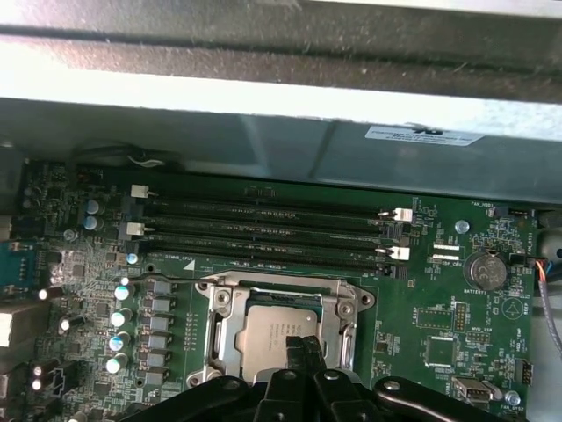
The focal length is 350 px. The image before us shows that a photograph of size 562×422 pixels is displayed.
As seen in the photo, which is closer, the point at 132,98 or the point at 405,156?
the point at 132,98

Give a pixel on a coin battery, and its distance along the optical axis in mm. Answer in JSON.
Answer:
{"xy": [485, 272], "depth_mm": 192}

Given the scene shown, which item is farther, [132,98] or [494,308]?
[494,308]

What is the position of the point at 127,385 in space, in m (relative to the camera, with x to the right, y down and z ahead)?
(-0.089, 0.098, 0.199)

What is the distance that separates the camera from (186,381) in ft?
0.650

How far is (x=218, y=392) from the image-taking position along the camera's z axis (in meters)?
0.099

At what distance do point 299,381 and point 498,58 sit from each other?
0.093 metres

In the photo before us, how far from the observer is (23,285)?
0.199m

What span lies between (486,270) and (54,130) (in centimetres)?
22.5

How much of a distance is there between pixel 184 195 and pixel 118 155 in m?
0.044

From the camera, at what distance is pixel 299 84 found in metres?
0.054

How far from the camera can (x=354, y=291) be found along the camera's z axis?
7.61 inches

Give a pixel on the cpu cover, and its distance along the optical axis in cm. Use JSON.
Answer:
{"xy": [224, 315], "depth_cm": 19.6}

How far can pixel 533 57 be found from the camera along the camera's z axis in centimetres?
5.2

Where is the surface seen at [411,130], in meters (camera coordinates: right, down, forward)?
(0.035, -0.023, 0.094)

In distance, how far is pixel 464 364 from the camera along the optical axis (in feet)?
0.644

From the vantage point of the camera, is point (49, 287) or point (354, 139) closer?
point (354, 139)

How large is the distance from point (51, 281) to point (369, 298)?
7.33 inches

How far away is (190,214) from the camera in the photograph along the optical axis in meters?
0.201
